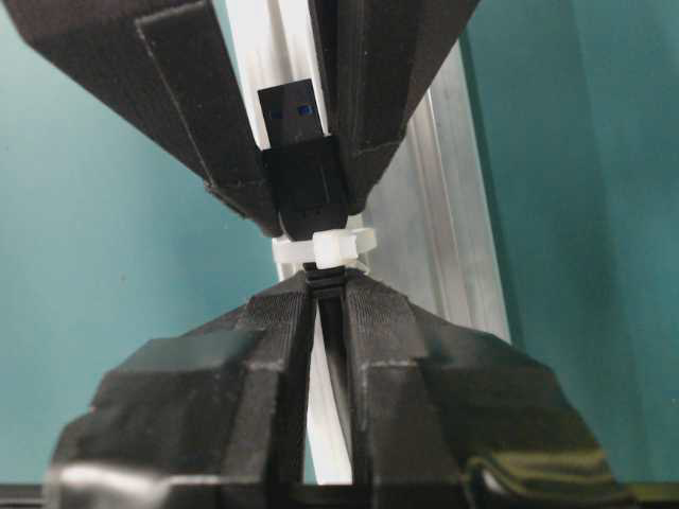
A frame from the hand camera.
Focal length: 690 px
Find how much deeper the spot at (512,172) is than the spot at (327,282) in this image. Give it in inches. 2.2 inches, approximately.
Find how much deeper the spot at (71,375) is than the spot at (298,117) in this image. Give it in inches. 2.5 inches, approximately.
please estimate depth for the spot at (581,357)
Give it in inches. About 8.5 inches from the camera.
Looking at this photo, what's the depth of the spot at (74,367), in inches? It's roughly 8.4 inches from the lens.
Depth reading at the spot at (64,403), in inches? About 8.4 inches from the camera.
